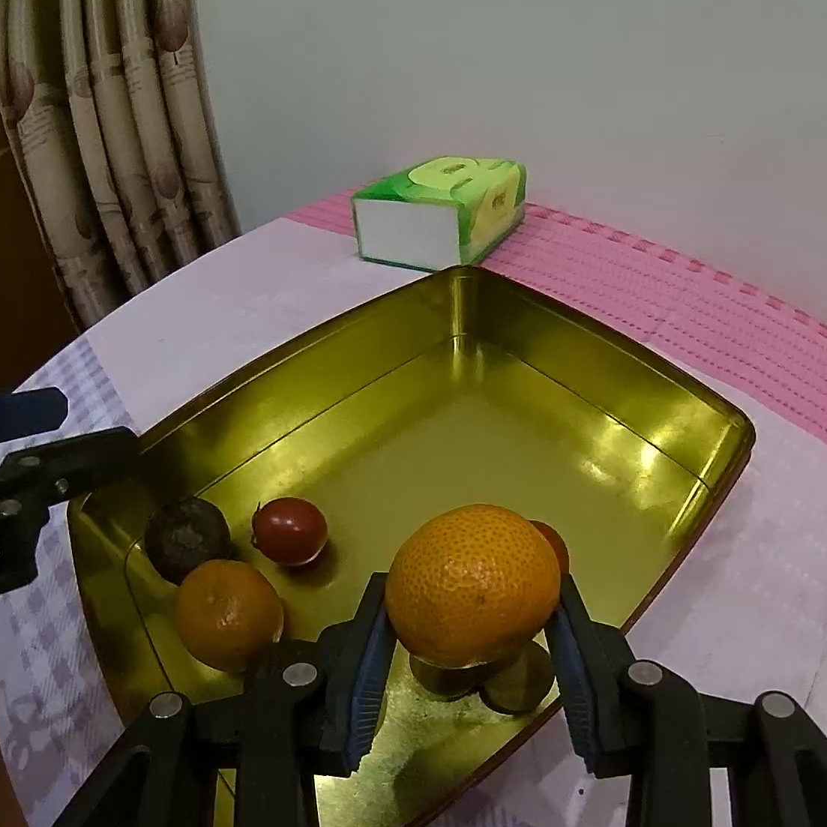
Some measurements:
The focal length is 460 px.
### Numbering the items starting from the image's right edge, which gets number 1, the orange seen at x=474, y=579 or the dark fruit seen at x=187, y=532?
the orange

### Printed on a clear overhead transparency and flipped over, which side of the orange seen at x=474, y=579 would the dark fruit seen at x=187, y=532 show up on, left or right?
right

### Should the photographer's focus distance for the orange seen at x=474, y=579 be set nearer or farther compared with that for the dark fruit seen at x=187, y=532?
nearer

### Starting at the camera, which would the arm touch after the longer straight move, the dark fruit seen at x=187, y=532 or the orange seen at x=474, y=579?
the dark fruit

